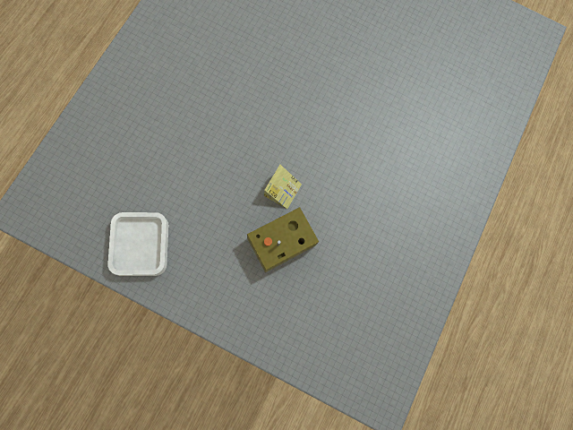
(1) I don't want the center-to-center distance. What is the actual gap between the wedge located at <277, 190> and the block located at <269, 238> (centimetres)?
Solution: 1.3
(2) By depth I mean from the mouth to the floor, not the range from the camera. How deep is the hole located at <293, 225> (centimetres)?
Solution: 0.8
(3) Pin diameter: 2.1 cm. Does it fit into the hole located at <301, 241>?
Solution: no
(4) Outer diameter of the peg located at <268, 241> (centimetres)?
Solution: 1.2
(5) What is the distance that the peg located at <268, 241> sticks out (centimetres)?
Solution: 0.6
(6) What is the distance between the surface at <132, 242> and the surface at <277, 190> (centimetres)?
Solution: 24.4
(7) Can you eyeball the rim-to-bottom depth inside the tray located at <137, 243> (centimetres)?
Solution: 1.3
